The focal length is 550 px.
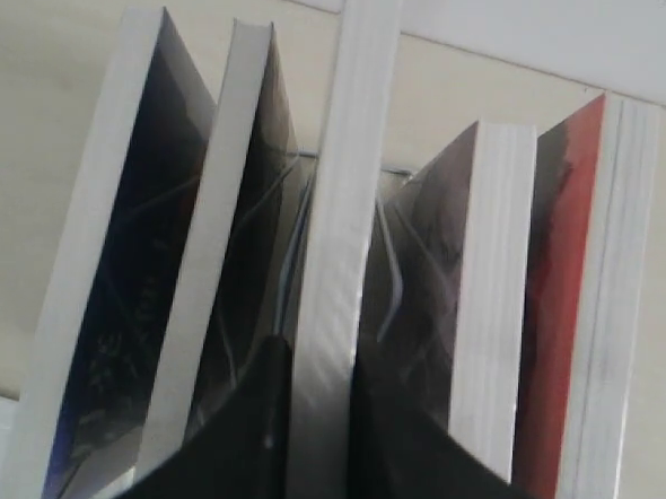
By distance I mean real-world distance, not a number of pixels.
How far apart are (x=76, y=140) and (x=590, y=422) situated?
1.105 ft

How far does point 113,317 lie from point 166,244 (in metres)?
0.041

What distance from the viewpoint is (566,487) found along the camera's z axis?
146 millimetres

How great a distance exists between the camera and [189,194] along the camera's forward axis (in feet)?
0.707

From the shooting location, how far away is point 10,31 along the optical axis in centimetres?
36.8

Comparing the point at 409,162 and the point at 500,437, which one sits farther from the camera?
the point at 409,162

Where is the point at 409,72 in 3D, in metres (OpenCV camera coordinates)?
(0.053, -0.122, 0.382)

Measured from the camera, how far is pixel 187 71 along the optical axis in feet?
0.633

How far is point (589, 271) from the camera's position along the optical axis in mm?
157

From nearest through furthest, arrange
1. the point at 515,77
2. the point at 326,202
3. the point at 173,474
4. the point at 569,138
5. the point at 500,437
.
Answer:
the point at 173,474, the point at 326,202, the point at 500,437, the point at 569,138, the point at 515,77

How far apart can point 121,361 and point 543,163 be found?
15.5cm

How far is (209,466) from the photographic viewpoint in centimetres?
7.0

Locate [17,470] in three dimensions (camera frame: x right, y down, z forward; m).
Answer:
(-0.078, 0.055, 0.140)

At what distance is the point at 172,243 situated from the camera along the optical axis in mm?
204

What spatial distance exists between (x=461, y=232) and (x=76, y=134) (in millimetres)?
298

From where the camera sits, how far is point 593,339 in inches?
6.07

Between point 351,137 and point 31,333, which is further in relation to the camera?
point 31,333

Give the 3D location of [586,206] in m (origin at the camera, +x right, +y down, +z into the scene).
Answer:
(0.073, -0.013, 0.163)

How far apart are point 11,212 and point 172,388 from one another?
271 millimetres

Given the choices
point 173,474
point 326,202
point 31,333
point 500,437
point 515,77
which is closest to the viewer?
point 173,474

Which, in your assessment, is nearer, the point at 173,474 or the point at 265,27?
the point at 173,474

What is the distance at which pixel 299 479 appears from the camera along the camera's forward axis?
9.6 cm
